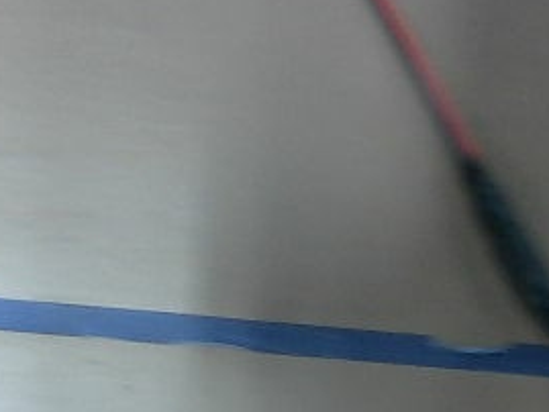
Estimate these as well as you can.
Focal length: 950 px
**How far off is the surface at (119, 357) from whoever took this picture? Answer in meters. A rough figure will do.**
About 0.29 m.

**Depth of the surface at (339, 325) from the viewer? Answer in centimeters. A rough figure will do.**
Around 29 cm.

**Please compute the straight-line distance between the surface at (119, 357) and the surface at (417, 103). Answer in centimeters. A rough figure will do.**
The distance is about 12 cm.

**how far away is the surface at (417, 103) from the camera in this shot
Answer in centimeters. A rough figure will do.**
The depth is 29 cm.

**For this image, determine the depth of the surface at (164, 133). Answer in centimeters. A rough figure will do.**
Roughly 29 cm from the viewpoint.

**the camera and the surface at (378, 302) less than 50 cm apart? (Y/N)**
Y

